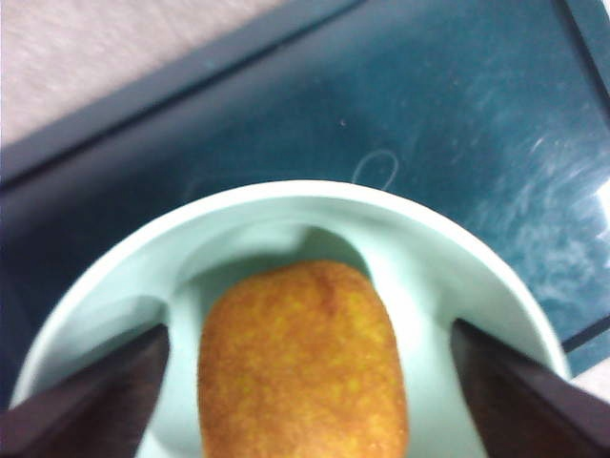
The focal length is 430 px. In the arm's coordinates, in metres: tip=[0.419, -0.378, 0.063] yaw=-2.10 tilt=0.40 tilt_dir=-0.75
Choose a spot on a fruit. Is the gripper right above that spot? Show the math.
Fruit: pixel (304, 363)
Spot straight below the gripper: (315, 333)
Error right in the picture: about -0.005 m
Error up in the picture: about -0.002 m
Picture right, in the arm's axes = (cos(yaw), sin(yaw)) = (cos(-2.10), sin(-2.10)) = (-0.505, -0.863)
Picture up, in the arm's axes = (-sin(yaw), cos(yaw)) = (0.863, -0.505)
Move = error right * picture right + error up * picture up = -0.005 * (-0.505, -0.863) + (-0.002) * (0.863, -0.505) = (0.001, 0.005) m
New position = tip + move = (0.419, -0.378) + (0.001, 0.005) = (0.420, -0.373) m
Distance to move = sqrt(0.001^2 + 0.005^2) = 0.005 m
Lined up (within 0.02 m)? 0.005 < 0.02, so yes
